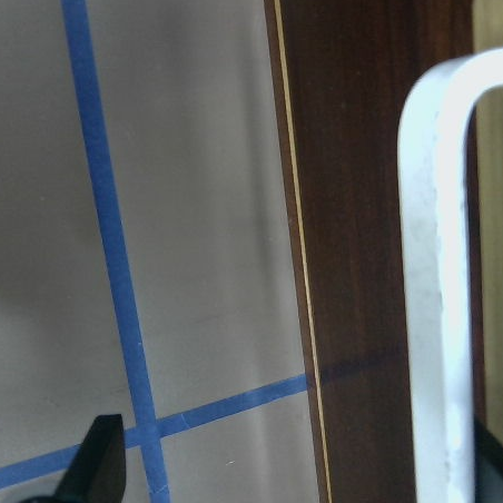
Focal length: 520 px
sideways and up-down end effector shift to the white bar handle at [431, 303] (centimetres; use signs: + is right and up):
[3.1, 4.8]
